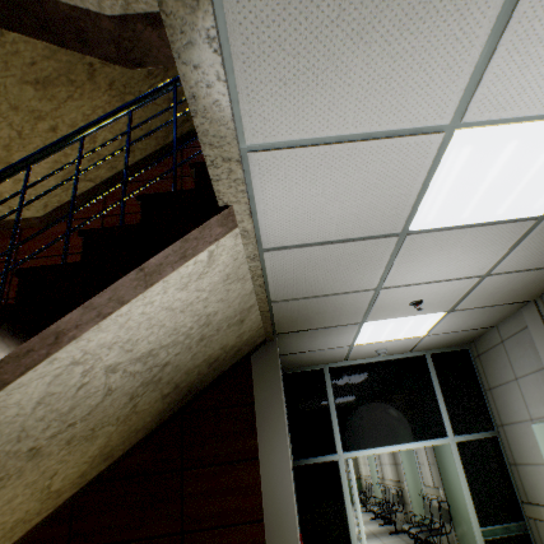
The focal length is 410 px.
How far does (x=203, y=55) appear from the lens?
1294 millimetres

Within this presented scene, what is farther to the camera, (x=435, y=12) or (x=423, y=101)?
(x=423, y=101)

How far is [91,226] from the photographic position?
5.29 metres

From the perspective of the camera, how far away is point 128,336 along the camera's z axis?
2.39m

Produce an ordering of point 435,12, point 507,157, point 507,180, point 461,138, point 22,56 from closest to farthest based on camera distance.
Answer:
1. point 435,12
2. point 461,138
3. point 507,157
4. point 507,180
5. point 22,56

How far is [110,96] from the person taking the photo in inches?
177

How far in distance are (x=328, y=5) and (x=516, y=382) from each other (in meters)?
5.40

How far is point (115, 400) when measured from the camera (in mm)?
2943

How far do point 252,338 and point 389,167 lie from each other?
2.43 metres

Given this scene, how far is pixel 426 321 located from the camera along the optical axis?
15.8 feet

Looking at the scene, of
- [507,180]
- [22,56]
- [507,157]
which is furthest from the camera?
[22,56]

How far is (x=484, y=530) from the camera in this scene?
5357mm

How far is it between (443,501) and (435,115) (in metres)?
8.97

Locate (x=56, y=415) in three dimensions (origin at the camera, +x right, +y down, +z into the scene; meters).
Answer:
(-1.26, 0.84, 2.54)

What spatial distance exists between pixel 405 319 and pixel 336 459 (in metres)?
2.45

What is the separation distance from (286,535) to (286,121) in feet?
11.9

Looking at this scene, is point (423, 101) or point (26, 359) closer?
point (423, 101)

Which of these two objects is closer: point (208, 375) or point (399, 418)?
point (208, 375)

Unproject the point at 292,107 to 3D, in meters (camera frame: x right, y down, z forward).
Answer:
(0.09, -0.68, 1.64)

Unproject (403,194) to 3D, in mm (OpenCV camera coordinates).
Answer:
(764, -454, 2295)

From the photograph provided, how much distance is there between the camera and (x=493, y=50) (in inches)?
57.9

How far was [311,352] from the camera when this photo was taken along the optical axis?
18.1 feet

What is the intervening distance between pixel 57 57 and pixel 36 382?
323cm
